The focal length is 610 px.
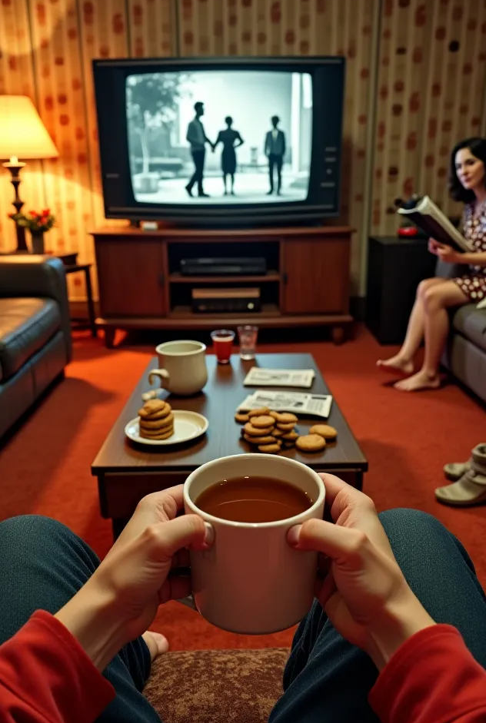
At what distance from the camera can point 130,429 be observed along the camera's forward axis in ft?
5.12

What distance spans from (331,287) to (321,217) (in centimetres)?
43

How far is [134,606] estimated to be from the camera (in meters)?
0.51

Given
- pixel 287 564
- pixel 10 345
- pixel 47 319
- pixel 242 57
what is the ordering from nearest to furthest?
pixel 287 564
pixel 10 345
pixel 47 319
pixel 242 57

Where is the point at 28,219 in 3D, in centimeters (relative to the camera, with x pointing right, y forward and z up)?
(-120, 341, 79)

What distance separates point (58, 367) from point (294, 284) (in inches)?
57.0

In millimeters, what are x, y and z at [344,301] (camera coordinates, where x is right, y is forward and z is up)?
(597, 3621, 354)

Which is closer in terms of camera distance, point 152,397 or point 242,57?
point 152,397

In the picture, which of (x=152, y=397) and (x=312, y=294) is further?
(x=312, y=294)

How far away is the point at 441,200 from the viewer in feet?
12.9

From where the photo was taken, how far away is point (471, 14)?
142 inches

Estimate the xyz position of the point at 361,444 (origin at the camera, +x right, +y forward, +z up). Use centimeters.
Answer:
(45, 230, -31)

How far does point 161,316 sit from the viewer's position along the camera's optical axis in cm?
361

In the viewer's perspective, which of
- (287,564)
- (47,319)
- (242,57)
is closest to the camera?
(287,564)

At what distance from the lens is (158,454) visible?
1.47 m

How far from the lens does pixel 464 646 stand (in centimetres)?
46

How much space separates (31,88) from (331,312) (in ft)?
7.42

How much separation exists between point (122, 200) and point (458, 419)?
2268 mm

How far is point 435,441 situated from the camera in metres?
2.33

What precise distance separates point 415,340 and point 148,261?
1.56 meters

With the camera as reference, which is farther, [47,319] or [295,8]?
[295,8]

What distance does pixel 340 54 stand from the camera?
3663 mm

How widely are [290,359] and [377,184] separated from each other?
2166mm
